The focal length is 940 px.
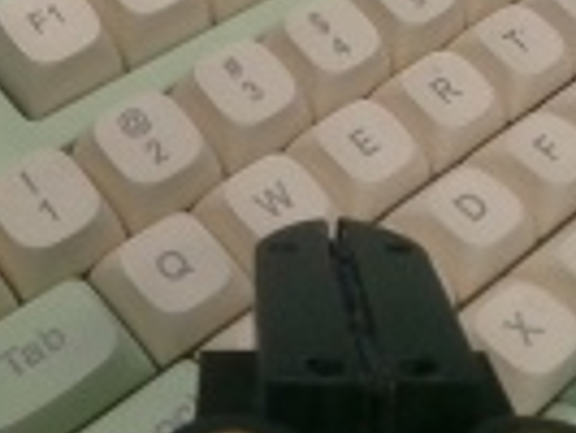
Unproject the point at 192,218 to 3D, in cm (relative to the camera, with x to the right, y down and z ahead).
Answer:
(-1.4, 0.0, 13.7)

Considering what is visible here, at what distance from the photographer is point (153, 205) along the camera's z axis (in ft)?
0.455

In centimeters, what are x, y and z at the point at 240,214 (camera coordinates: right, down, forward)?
(-0.7, 0.0, 13.9)

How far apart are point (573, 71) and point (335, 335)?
107mm

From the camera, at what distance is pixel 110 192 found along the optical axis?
0.139 m

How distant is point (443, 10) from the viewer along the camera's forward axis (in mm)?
167

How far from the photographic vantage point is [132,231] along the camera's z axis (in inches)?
5.51

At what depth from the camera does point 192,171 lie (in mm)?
141

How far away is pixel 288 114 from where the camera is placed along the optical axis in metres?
0.151

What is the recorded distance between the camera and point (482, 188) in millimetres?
148

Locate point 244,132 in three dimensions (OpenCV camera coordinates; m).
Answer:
(-0.007, -0.013, 0.146)

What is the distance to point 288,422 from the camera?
7.8 cm

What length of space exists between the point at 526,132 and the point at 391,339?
84mm

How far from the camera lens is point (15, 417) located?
0.381ft

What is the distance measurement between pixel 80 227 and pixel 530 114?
7.9 cm
